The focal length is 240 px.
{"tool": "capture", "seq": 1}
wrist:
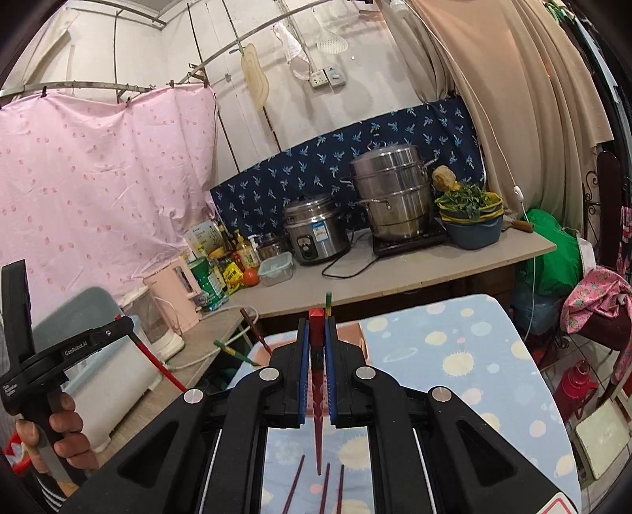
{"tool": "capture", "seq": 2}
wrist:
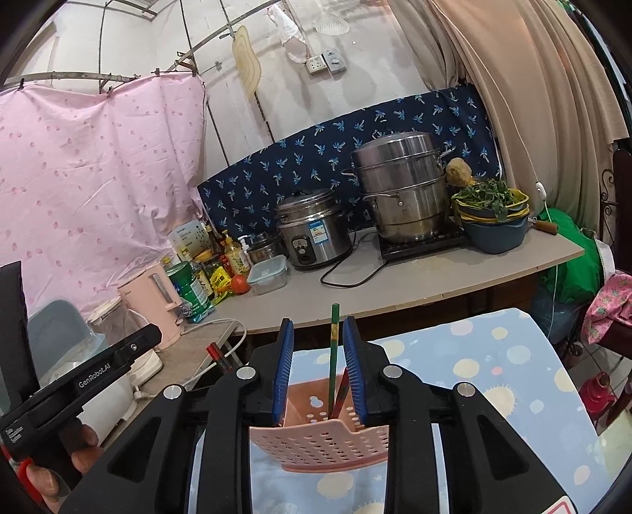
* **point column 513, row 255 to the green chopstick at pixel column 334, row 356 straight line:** 59.0 centimetres.
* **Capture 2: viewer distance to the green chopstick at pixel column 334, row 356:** 25.5 centimetres.
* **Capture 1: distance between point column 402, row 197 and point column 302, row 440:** 73.4 centimetres.
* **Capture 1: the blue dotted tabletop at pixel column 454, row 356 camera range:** 39.2 centimetres.
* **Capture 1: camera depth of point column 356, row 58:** 93.4 centimetres.
